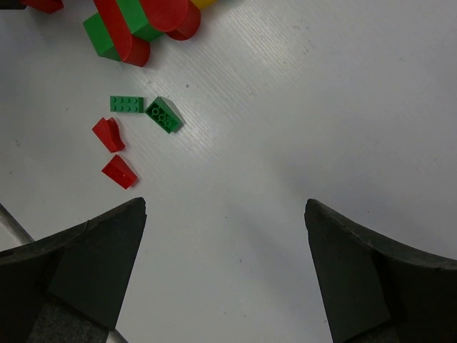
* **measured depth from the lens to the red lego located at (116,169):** 287 millimetres
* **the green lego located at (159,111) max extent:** 34 millimetres
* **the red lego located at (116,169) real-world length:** 32 millimetres
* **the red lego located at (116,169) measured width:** 20 millimetres
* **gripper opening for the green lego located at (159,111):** 18 millimetres
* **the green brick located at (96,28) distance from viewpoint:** 245 millimetres
